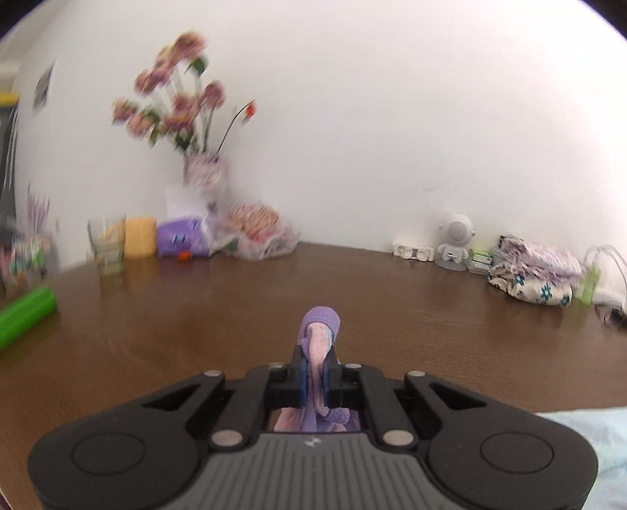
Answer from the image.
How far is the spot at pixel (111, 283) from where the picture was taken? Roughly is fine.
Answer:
around 45 cm
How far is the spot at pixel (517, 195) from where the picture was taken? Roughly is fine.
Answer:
around 60 cm
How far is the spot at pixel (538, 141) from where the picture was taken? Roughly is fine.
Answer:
around 52 cm
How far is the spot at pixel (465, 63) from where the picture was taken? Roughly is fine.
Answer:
around 52 cm
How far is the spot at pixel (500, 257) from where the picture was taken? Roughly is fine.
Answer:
around 58 cm
